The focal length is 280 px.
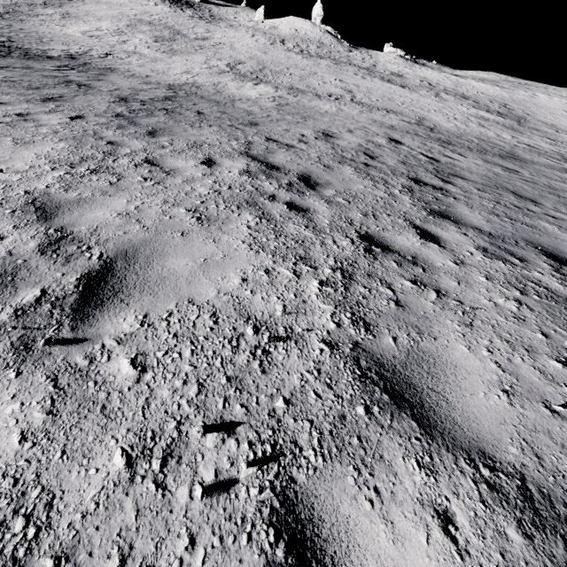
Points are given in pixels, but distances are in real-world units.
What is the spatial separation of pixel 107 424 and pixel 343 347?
159cm

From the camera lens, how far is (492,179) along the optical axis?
8375 mm

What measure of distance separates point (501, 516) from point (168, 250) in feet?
10.3

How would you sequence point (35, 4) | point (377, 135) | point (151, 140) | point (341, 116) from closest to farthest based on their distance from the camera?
point (151, 140)
point (377, 135)
point (341, 116)
point (35, 4)

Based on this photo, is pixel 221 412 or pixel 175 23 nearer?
pixel 221 412

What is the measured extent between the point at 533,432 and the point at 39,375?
3.12 metres

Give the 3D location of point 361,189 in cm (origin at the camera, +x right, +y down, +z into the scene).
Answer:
(153, -185, 555)

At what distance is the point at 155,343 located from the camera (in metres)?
2.02

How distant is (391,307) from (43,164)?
5344mm

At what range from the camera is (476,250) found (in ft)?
13.1

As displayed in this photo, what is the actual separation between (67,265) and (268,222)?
2203mm

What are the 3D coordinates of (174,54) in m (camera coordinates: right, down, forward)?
(-9.88, -20.85, 25.81)

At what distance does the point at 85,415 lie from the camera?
5.21 feet

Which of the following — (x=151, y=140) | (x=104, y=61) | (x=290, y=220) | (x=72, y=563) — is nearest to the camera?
(x=72, y=563)

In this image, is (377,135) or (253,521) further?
(377,135)

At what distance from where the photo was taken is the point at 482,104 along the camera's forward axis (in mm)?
24781

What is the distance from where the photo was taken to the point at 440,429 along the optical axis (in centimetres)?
176

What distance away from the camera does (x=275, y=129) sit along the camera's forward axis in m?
9.52

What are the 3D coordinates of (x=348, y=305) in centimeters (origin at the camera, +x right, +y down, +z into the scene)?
(59, 20, 259)

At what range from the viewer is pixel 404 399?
6.24ft

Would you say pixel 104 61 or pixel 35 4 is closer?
pixel 104 61

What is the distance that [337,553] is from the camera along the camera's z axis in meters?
1.26

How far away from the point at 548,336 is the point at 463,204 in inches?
157
